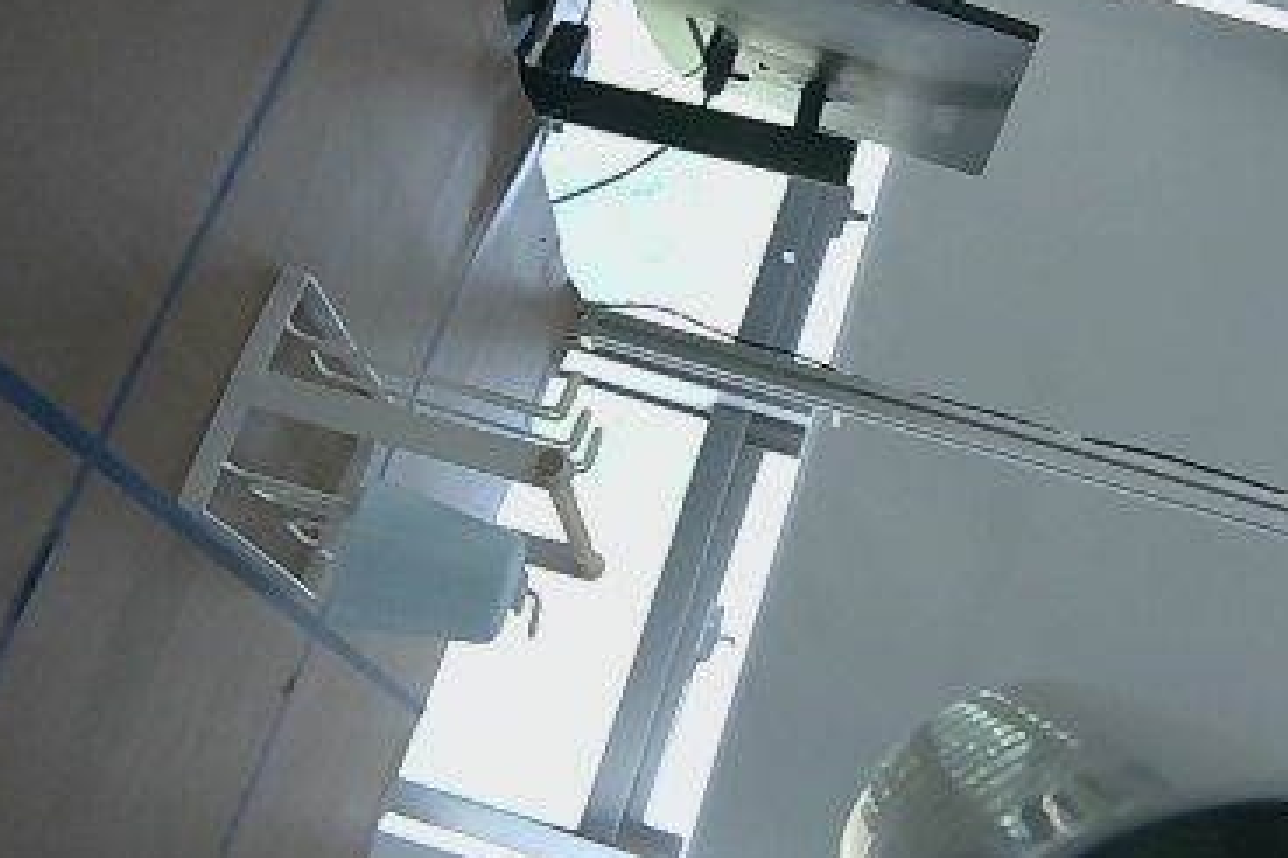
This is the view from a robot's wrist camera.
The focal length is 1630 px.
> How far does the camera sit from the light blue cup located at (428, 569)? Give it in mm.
Depth: 788mm.
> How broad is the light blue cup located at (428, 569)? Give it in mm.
I'd say 90mm.
